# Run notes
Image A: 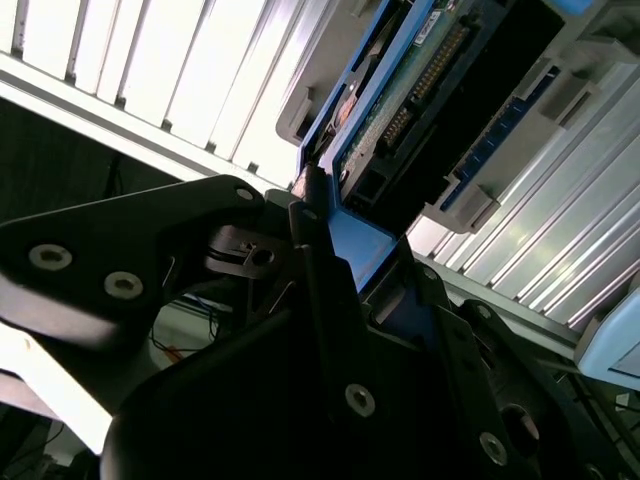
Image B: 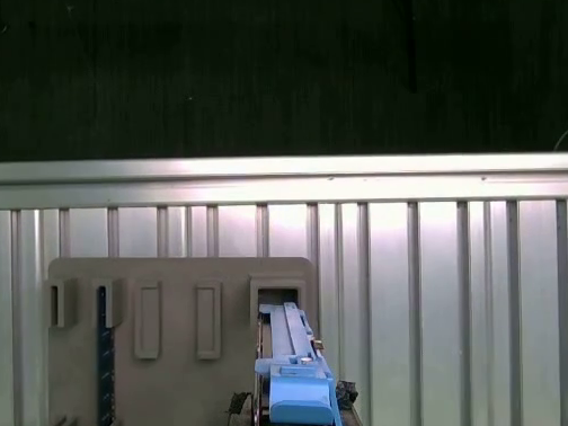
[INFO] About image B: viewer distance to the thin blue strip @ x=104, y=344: 31.9 centimetres
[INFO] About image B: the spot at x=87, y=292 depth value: 33.6 centimetres
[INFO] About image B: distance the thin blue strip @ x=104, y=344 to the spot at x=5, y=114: 109.5 centimetres
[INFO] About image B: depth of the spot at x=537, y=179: 36.3 centimetres
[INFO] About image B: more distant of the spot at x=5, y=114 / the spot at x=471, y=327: the spot at x=5, y=114
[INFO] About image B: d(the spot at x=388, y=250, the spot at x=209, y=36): 100.1 centimetres
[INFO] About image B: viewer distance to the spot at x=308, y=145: 117.2 centimetres
